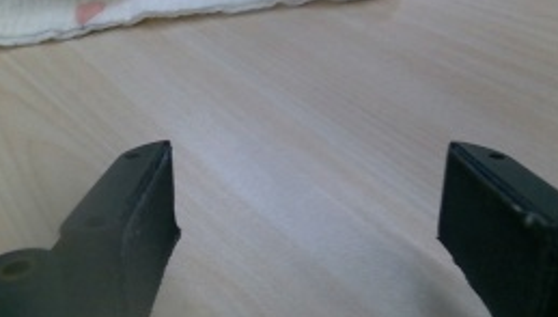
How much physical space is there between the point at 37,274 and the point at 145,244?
0.02 metres

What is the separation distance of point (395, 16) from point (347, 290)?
4.16 inches

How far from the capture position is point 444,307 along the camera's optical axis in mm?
121

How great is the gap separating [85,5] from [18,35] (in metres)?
0.03

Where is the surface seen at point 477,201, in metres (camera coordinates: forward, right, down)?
(0.087, 0.036, 0.008)

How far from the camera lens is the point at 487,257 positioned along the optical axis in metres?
0.09

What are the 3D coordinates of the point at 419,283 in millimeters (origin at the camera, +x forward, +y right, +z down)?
(125, 37, 33)

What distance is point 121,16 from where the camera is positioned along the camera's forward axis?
0.20 metres

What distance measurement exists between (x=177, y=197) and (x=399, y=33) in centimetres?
9.9

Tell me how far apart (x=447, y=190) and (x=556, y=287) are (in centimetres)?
3.2

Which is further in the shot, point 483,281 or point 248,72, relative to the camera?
point 248,72

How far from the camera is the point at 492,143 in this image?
0.470 ft

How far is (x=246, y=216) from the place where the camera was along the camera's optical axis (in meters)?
0.14

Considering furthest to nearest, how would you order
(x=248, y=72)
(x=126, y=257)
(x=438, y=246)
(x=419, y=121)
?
(x=248, y=72) > (x=419, y=121) > (x=438, y=246) > (x=126, y=257)

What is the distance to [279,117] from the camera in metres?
0.16

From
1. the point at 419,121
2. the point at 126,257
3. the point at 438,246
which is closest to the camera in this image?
the point at 126,257

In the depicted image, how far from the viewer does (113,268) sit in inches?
2.62

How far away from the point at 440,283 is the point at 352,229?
27 mm

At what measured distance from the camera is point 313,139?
154 millimetres

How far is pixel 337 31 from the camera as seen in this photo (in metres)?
0.18

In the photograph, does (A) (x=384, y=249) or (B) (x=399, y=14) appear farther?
(B) (x=399, y=14)

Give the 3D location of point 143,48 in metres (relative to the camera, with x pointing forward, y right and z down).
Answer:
(0.193, -0.057, -0.046)

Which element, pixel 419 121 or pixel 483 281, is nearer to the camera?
pixel 483 281
